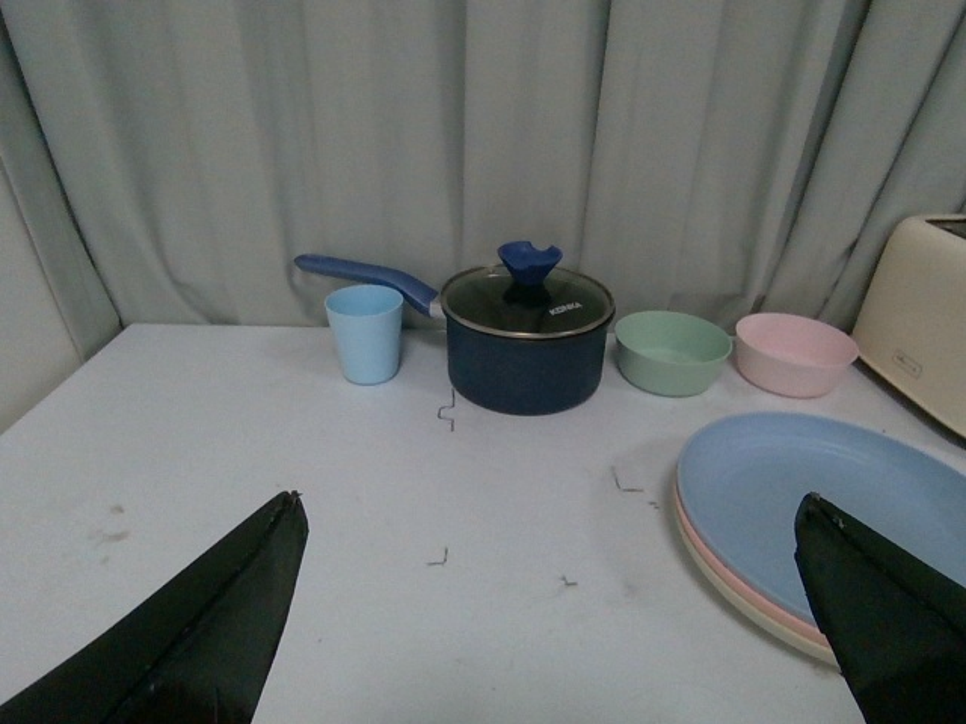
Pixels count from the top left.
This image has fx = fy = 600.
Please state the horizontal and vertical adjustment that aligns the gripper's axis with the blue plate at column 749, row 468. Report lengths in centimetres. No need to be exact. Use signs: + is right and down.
(21, 24)
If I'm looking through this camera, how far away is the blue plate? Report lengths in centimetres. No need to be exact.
49
